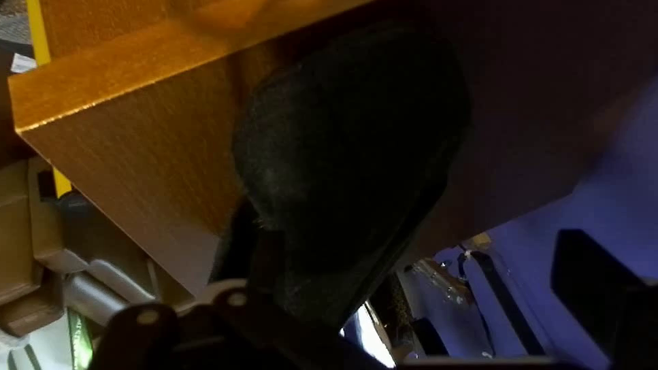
How much is the distance from the sock near x=349, y=149 to the spot at pixel x=179, y=96? 7.9 centimeters
Determine whether the sock near x=349, y=149 or the spot at pixel x=130, y=343 is closer to the camera. The spot at pixel x=130, y=343
How far is the spot at pixel x=509, y=111 from the spot at pixel x=35, y=308? 189.4 centimeters
how far away is the spot at pixel x=583, y=317 from the camera in this shot 14.3 centimeters
camera to the spot at pixel x=179, y=96 distance pls 21.9 centimeters
Which sits closer to the camera, the spot at pixel x=35, y=308 or the spot at pixel x=509, y=111, in this frame? The spot at pixel x=509, y=111
